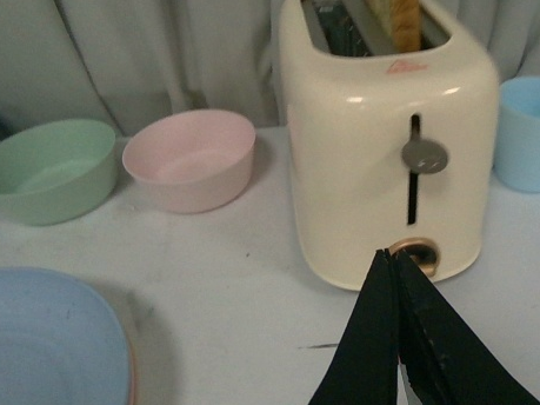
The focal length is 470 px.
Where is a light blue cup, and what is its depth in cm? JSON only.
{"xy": [530, 145], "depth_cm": 38.5}
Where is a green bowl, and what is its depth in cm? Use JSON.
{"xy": [52, 172], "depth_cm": 46.0}
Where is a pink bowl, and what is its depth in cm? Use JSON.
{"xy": [190, 160], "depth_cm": 47.2}
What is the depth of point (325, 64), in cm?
27.1
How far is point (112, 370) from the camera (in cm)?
26.5
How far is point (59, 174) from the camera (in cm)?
46.1
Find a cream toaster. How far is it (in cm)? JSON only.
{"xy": [392, 131], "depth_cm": 24.9}
